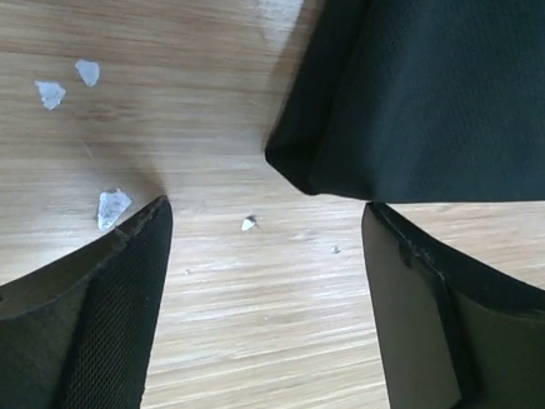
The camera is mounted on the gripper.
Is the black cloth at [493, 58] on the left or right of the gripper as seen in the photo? right
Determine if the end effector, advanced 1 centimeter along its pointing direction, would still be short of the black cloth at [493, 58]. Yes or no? yes
